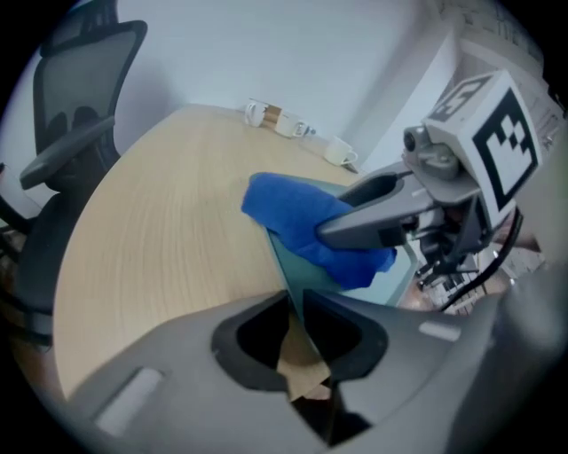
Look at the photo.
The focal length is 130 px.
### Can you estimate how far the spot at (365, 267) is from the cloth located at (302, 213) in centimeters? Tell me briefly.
Around 8.1 centimetres.

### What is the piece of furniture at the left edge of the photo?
An office chair

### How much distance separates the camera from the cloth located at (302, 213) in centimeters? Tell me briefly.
Roughly 12.3 centimetres from the viewpoint.

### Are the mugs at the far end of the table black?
No, the mugs at the far end of the table are white.

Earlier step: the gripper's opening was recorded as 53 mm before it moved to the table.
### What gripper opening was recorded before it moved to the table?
The recorded gripper opening was 53 mm.

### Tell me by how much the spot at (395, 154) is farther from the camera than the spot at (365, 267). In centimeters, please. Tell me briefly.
Something like 90.6 centimetres.

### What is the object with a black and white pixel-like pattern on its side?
It is a white cube with printed markers, attached to the other gripper.

